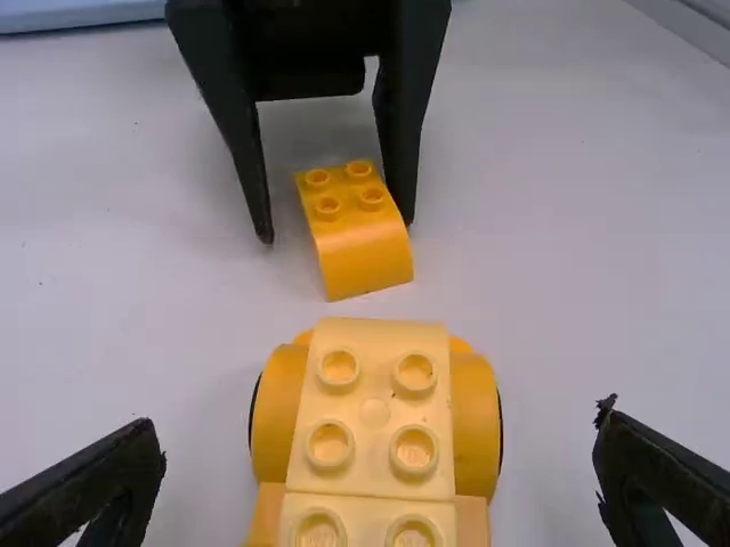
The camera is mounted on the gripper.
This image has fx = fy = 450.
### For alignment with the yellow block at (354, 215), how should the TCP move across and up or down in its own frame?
Move the gripper 0.8 cm left and 2.3 cm up.

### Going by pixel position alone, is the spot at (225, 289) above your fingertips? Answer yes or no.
Yes.

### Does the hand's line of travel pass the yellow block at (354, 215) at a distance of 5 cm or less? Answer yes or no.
yes

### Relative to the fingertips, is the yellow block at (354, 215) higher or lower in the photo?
In the photo, the yellow block at (354, 215) appears higher than the fingertips.

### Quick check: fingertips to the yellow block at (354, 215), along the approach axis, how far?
8.1 cm in the pointing direction.

